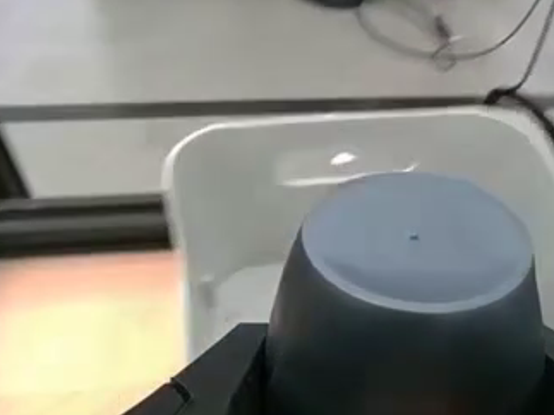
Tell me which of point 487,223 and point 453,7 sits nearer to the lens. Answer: point 487,223
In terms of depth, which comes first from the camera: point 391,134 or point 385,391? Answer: point 385,391
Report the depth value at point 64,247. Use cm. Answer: about 26.4 cm
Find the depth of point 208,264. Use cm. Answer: about 20.0 cm
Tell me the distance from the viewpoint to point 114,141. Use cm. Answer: about 155.6 cm
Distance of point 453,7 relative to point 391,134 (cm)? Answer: about 203.7 cm
